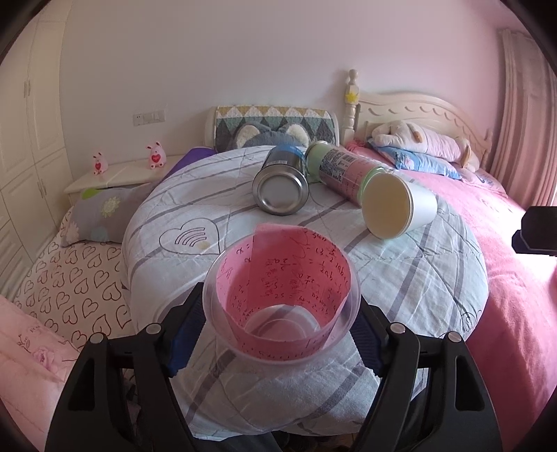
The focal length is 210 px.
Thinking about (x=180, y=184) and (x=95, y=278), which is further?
(x=95, y=278)

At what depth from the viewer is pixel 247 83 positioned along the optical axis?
1.07 meters

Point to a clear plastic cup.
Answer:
(281, 299)

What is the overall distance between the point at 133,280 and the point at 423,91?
186.2 centimetres

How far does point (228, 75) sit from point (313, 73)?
0.52 metres

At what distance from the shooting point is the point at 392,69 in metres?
0.99

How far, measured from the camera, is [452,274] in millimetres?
169

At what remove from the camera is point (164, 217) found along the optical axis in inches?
9.35

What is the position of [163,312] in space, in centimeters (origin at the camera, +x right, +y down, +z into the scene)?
(-8.6, 6.5, 14.2)

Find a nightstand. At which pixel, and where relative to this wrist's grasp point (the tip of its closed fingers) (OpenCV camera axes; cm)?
(115, 176), offset (-99.9, -36.8, 92.6)

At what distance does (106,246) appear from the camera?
2.590 ft

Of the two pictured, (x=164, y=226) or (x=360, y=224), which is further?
(x=360, y=224)

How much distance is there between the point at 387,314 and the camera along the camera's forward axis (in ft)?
0.46

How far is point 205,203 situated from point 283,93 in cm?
117.4

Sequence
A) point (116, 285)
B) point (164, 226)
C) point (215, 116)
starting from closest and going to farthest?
point (164, 226)
point (116, 285)
point (215, 116)

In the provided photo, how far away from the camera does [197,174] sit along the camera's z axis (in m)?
0.35

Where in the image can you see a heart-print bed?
[70,278]

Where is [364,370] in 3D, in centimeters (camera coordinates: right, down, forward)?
(5.8, 9.1, 10.7)

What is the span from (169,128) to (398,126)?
4.804 feet

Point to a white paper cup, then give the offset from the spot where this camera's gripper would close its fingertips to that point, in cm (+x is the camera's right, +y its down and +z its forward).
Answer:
[397,207], offset (13.0, -5.7, 6.7)

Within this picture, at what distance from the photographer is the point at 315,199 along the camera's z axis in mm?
299

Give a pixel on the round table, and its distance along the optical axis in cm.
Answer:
[418,278], 16.9 cm
